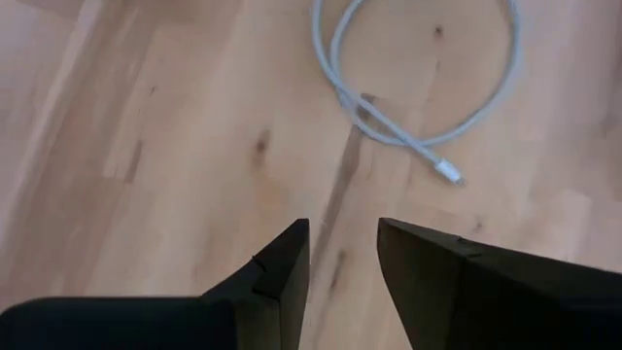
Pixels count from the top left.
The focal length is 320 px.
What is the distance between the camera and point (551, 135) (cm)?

22

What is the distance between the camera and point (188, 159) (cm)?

19

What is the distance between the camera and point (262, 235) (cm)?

19

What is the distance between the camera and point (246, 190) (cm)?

19

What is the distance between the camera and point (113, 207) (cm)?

18

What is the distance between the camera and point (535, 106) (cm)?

22

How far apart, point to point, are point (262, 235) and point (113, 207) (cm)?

9

